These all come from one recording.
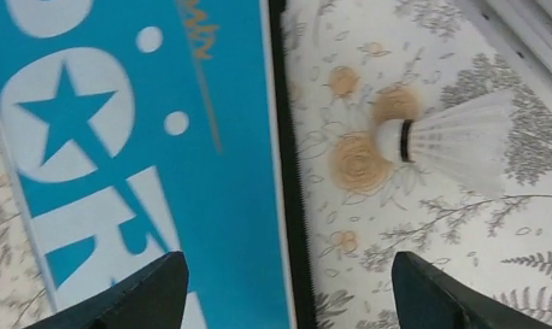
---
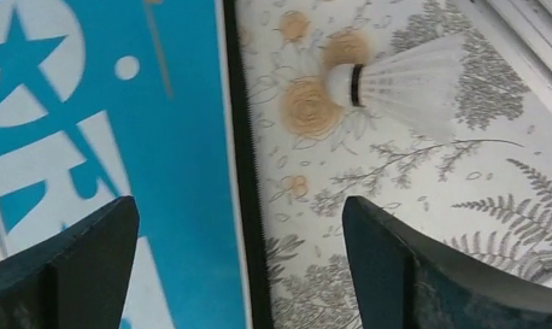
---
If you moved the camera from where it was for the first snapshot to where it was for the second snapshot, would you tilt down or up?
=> Down
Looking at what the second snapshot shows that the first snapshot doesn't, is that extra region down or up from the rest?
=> Down
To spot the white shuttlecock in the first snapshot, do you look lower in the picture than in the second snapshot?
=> Yes
